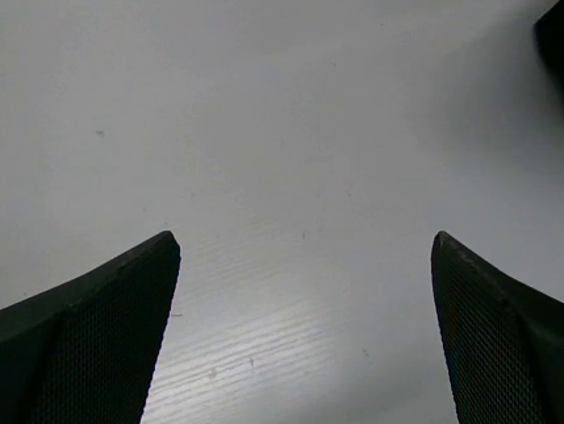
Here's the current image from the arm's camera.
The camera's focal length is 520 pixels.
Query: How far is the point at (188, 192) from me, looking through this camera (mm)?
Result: 430
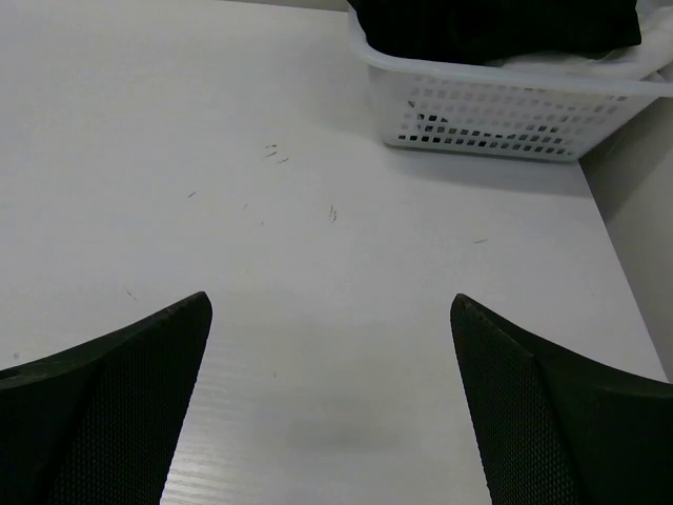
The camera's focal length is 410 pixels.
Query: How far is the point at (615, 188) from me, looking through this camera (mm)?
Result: 383
